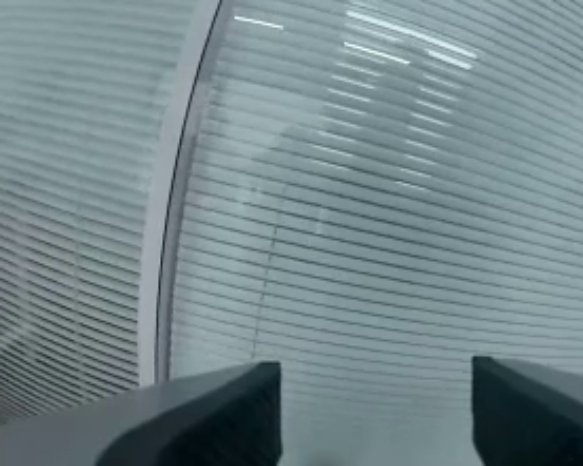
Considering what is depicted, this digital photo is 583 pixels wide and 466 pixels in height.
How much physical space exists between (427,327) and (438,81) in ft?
1.218

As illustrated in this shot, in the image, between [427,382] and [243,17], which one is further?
[427,382]

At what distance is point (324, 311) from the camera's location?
463 mm

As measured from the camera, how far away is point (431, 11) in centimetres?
35.0

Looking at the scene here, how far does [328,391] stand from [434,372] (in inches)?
7.00

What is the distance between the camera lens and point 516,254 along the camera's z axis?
41.3cm

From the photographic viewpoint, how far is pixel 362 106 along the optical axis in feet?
1.281

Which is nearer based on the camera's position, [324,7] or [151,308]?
[324,7]

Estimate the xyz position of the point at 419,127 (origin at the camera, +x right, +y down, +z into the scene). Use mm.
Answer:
(167, -143, 388)

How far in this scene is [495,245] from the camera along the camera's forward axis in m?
0.414

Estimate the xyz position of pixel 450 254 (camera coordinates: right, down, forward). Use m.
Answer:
(0.229, 0.034, 0.424)

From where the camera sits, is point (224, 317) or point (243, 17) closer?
point (243, 17)

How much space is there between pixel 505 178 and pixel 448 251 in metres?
0.142

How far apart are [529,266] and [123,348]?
0.654 m

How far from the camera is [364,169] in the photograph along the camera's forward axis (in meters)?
0.409

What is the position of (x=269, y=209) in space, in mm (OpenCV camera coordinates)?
(-30, -31, 435)

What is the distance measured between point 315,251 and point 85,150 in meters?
0.352

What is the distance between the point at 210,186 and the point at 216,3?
245mm

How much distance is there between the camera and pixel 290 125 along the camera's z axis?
1.333 feet

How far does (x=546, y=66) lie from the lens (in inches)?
13.58

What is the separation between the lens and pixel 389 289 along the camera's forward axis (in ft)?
1.462
